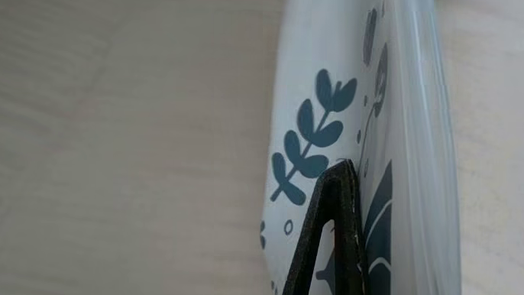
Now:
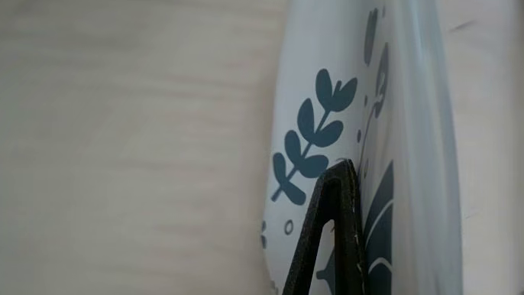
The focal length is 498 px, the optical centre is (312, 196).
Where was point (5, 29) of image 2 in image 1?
out of view
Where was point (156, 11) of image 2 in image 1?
out of view
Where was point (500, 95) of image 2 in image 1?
out of view
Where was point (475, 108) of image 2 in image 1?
out of view
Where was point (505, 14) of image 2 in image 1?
out of view
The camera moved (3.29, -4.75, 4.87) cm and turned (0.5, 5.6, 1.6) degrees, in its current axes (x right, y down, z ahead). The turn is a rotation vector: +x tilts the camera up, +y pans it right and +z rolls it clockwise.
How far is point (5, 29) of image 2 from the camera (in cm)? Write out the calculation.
Match in image 1: out of view, so can't triangulate
Depth ~ 24.3 cm
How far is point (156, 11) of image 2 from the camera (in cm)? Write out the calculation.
Match in image 1: out of view, so can't triangulate
Depth ~ 25.5 cm
